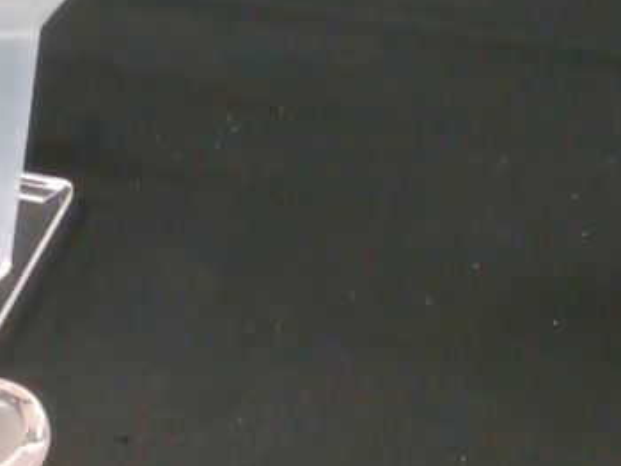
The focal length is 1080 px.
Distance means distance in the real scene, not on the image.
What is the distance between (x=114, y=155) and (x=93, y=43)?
101mm

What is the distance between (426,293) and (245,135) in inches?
4.64

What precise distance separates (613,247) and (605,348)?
6.6 cm

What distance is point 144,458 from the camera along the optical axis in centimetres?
30.5

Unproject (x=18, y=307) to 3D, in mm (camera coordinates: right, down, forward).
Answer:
(-95, 24, 349)

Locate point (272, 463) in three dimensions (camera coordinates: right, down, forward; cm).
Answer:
(-1.1, 6.6, 31.2)

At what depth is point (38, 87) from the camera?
0.469 meters

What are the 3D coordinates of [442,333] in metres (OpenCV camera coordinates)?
(0.045, 0.034, 0.373)

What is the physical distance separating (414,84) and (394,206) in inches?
4.47

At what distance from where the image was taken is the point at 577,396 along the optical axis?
35.8cm

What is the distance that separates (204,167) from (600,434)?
183 millimetres

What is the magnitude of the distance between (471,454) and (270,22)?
30.2 cm

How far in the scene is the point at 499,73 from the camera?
552mm

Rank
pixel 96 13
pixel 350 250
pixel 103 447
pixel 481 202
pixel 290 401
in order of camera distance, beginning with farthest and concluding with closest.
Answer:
pixel 96 13 > pixel 481 202 > pixel 350 250 > pixel 290 401 > pixel 103 447

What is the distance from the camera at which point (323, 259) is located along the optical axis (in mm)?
396

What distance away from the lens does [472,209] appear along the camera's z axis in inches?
17.36

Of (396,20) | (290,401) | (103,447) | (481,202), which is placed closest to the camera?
(103,447)

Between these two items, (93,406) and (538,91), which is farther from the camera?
(538,91)

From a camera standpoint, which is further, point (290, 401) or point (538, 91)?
point (538, 91)

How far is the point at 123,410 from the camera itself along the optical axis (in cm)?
31.9

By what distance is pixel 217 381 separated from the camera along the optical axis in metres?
0.336

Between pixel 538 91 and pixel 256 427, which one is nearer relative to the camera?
pixel 256 427

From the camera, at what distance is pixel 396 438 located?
328 mm
